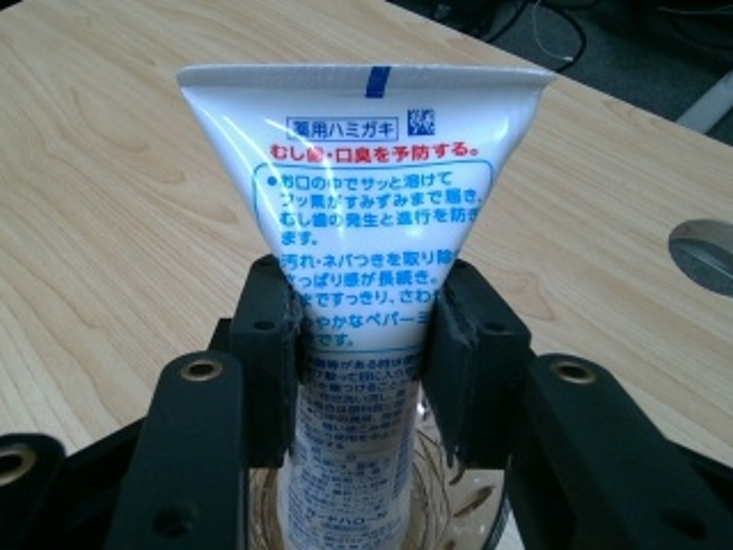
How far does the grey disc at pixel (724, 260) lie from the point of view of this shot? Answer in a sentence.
The grey disc at pixel (724, 260) appears at a camera distance of 29 centimeters.
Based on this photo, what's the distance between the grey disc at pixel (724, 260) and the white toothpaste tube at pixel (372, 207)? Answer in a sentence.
distance from the grey disc at pixel (724, 260) to the white toothpaste tube at pixel (372, 207) is roughly 28 centimeters
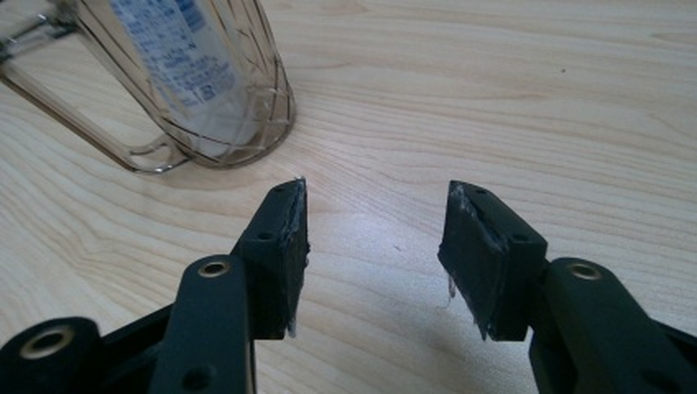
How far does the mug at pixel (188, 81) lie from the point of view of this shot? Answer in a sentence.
The mug at pixel (188, 81) appears at a camera distance of 15 centimeters.
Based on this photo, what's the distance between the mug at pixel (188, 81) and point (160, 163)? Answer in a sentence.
distance from the mug at pixel (188, 81) to point (160, 163) is roughly 7 centimeters
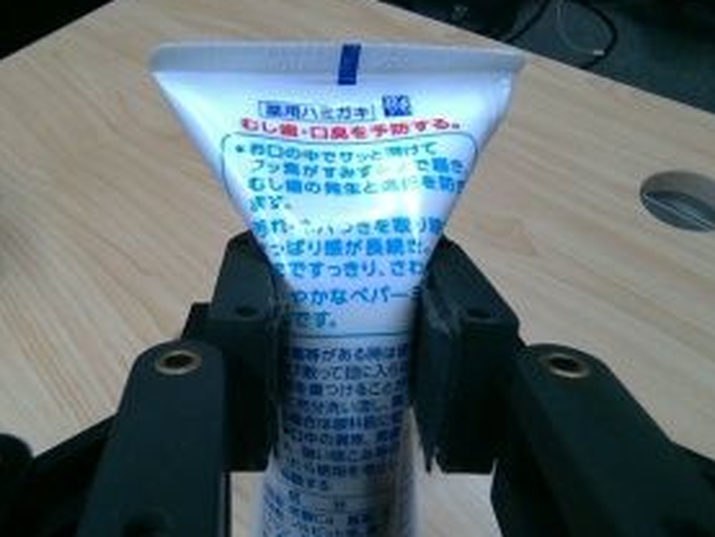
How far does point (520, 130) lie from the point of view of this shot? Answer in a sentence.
Point (520, 130) appears at a camera distance of 40 centimeters.
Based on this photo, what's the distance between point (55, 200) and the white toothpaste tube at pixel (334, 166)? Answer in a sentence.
distance from point (55, 200) to the white toothpaste tube at pixel (334, 166) is roughly 36 centimeters
